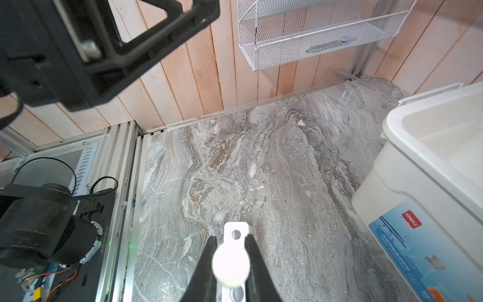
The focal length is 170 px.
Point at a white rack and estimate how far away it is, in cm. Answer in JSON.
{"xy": [287, 30], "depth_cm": 41.8}
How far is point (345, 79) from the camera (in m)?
0.567
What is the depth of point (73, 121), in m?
0.474
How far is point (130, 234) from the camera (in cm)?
31.3
